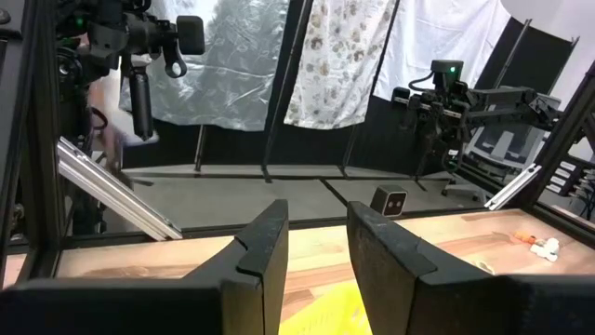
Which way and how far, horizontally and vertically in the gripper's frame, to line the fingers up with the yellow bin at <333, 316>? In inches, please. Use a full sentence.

To line the gripper up with the yellow bin at <333, 316> in its own frame, it should move 1.0 in to the right and 7.1 in down.

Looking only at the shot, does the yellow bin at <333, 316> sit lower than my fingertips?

Yes.

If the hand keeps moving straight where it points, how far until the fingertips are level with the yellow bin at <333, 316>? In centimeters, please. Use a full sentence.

Along the gripper's pointing direction, the yellow bin at <333, 316> lies ahead of the fingertips by 12.1 cm.

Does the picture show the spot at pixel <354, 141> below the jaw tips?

No.

